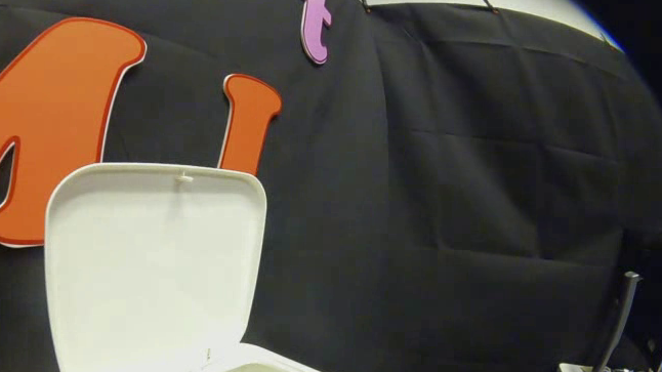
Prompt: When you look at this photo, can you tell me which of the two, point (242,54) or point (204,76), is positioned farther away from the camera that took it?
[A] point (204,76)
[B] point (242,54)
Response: B

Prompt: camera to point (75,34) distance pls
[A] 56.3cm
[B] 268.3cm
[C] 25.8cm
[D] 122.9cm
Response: C

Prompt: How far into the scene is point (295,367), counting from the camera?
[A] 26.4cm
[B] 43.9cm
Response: A

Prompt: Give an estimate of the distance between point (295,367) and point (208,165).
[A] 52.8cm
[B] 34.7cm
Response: B

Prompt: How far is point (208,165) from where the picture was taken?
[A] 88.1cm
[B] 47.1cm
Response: B

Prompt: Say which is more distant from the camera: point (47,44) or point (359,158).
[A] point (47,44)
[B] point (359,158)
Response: B

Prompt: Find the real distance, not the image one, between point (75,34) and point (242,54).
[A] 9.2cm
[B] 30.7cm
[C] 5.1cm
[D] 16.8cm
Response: B

